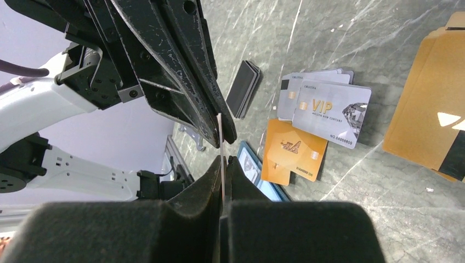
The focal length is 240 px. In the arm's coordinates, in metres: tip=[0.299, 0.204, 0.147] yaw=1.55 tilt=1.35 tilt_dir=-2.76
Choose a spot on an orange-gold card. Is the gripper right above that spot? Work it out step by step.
Orange-gold card: at (296, 149)
Spot straight below the gripper: (364, 168)
Offset right in the picture ~ -0.080 m
Offset up in the picture ~ 0.029 m
Picture right, in the arm's axes = (cos(yaw), sin(yaw)) = (cos(1.55), sin(1.55)) = (0.021, 1.000)
Picture up, in the arm's axes = (-sin(yaw), cos(yaw)) = (-1.000, 0.021)
Move = offset right * picture right + offset up * picture up = -0.080 * (0.021, 1.000) + 0.029 * (-1.000, 0.021) = (-0.031, -0.079) m
Goal = tip + move = (0.299, 0.204) + (-0.031, -0.079) = (0.268, 0.125) m
Distance to move = sqrt((-0.031)**2 + (-0.079)**2) = 0.085 m
Lined up (within 0.02 m)? 0.085 >= 0.02, so no
